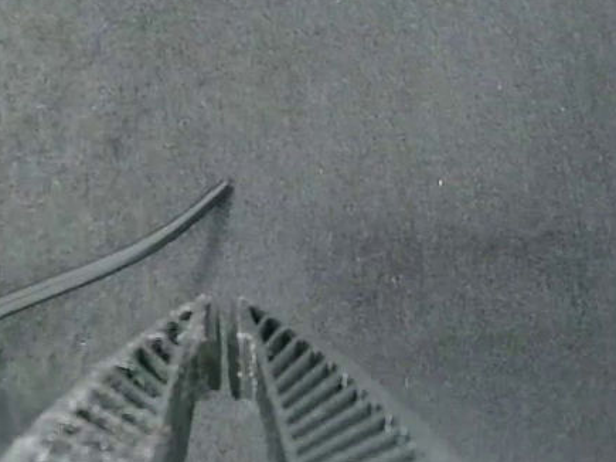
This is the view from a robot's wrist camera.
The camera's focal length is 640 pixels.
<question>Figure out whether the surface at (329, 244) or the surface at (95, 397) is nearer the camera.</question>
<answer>the surface at (95, 397)</answer>
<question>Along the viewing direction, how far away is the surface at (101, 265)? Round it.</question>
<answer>approximately 18 centimetres</answer>
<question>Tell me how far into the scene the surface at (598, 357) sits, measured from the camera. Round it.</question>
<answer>approximately 19 centimetres</answer>
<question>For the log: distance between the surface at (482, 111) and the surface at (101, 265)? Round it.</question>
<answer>approximately 12 centimetres</answer>
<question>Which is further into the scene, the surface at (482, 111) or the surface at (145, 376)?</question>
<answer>the surface at (482, 111)</answer>
